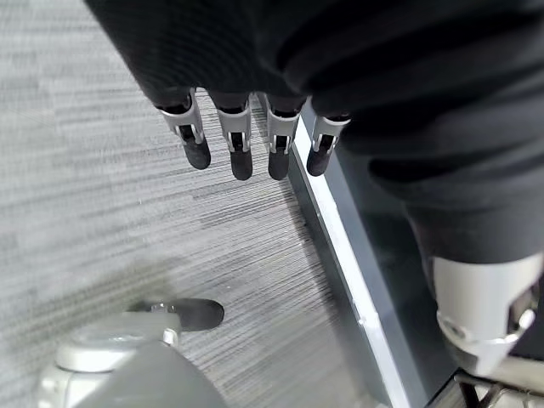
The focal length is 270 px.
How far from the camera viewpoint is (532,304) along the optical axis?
0.085 m

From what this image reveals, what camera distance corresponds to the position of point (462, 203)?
0.063m

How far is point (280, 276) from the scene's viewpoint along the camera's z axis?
0.685 metres

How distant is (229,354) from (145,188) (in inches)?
16.46

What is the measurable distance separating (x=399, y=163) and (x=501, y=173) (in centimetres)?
2.1

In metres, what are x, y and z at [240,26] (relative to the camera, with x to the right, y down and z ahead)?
(-0.008, -0.043, 0.059)

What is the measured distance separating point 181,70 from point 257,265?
2.012 feet

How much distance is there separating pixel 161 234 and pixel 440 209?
0.597 m

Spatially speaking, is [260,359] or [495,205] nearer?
[495,205]

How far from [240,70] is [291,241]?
653 mm

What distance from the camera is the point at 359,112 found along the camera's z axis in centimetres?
6.5

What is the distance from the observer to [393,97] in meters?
0.056

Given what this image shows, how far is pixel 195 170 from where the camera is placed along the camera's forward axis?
64.2 centimetres

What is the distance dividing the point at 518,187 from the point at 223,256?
0.610 meters

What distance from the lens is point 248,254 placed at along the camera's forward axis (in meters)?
0.660

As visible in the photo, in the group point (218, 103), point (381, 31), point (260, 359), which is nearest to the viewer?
point (381, 31)

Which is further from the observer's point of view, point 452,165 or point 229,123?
point 229,123

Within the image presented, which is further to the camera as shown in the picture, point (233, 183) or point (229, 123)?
point (233, 183)

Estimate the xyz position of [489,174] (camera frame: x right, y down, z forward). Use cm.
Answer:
(4.6, -1.0, 5.8)

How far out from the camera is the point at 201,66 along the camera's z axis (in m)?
0.071

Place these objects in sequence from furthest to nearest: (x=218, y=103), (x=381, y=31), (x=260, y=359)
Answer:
(x=260, y=359) → (x=218, y=103) → (x=381, y=31)

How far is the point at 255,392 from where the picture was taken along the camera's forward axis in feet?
2.013

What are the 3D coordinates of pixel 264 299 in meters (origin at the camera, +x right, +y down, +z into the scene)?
(-0.033, 0.199, 0.657)
